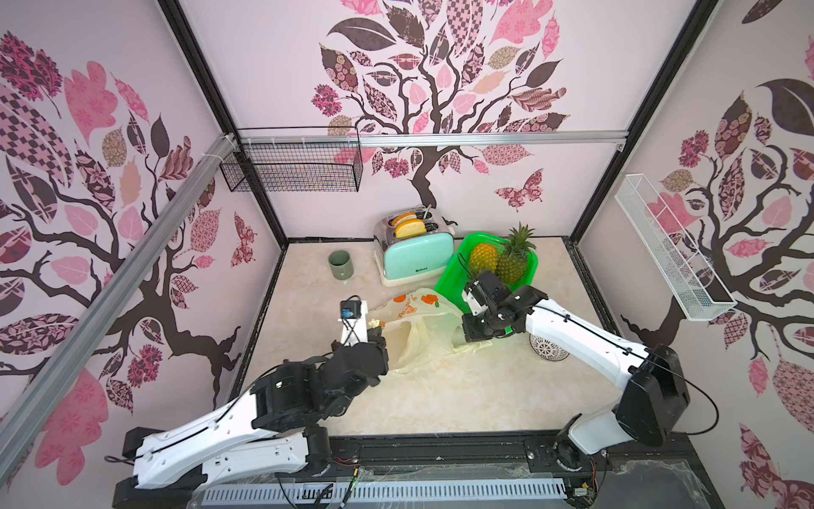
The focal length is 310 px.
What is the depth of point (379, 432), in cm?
79.4
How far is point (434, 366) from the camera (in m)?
0.913
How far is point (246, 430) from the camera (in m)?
0.405
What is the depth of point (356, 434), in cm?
79.7
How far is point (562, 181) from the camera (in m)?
1.106
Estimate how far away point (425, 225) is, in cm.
101.7
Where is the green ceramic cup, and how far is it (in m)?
(340, 261), 1.080 m
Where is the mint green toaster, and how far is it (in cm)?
(417, 259), 98.6 cm
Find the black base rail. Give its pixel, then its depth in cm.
(408, 457), 76.3 cm
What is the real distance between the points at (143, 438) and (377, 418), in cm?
50.6
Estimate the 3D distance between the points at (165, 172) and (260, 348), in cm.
53.5
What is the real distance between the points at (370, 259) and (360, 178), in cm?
32.5
